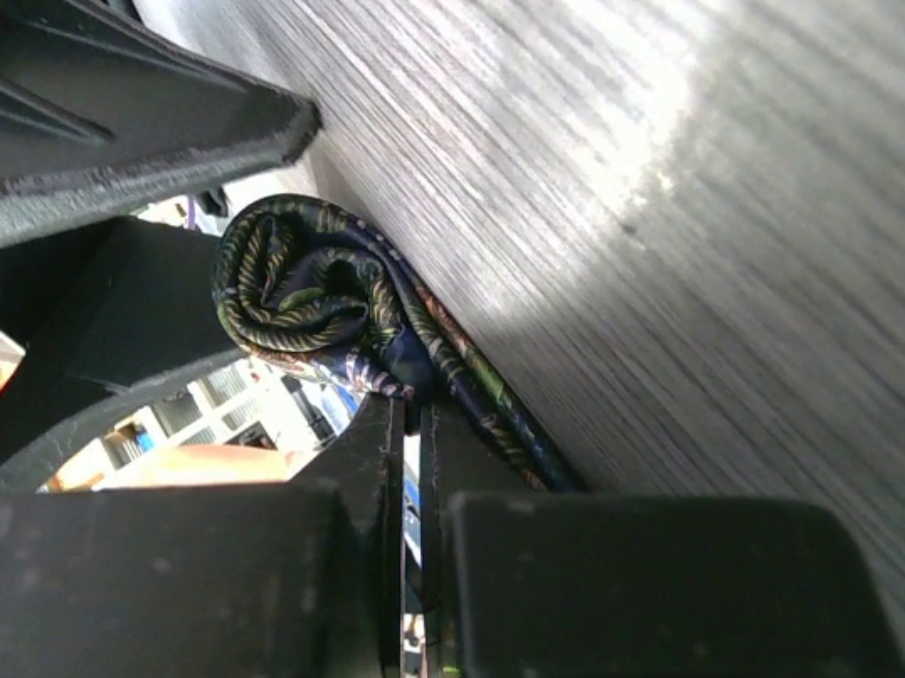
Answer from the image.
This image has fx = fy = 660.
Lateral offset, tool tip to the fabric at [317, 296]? The TCP must translate sideways to align with the fabric at [317, 296], by 0.020 meters left.
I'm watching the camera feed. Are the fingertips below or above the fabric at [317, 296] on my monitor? The fingertips appear below the fabric at [317, 296] in the camera image.
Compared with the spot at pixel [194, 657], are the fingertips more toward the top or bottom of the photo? The fingertips are closer to the top edge than the spot at pixel [194, 657].
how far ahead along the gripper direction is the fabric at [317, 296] To be level with the fabric at [317, 296], the gripper must still advance 0.006 meters.
